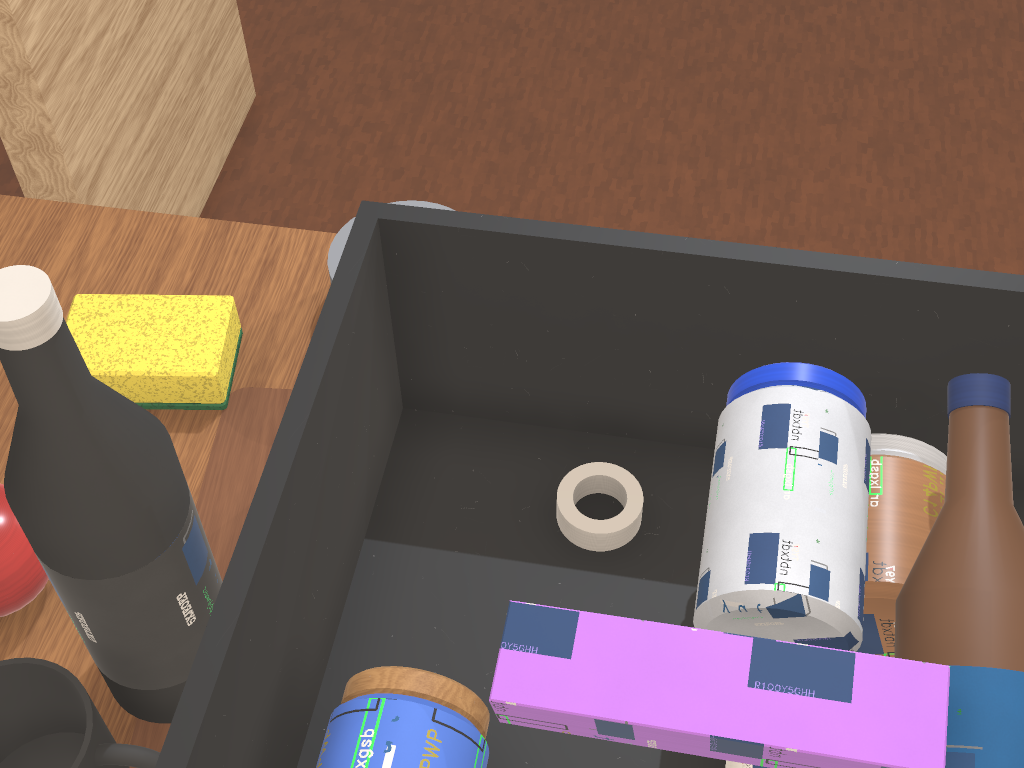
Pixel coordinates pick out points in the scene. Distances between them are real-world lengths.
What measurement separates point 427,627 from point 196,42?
5.096ft

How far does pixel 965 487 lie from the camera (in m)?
0.65

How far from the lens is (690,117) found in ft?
7.67

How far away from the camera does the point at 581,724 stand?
0.59m

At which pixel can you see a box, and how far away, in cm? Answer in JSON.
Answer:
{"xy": [717, 692], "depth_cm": 57.6}

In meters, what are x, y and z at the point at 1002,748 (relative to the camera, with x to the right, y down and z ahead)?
(0.211, 0.157, 0.581)

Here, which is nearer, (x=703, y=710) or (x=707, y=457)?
(x=703, y=710)

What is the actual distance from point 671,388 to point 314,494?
0.773 ft

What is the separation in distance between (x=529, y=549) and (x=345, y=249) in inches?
8.27

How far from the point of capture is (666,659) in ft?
1.92

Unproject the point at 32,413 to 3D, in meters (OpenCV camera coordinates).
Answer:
(-0.198, 0.012, 0.559)

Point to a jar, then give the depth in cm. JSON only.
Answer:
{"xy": [406, 723], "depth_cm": 64.0}

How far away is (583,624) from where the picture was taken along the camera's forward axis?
599mm

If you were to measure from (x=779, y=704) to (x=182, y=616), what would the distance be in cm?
29.2

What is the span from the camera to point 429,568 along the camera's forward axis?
2.588ft

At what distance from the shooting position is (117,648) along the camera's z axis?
0.67 meters

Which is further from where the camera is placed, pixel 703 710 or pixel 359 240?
pixel 359 240

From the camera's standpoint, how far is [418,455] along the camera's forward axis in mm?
841

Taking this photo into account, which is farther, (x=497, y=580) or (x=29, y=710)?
(x=497, y=580)
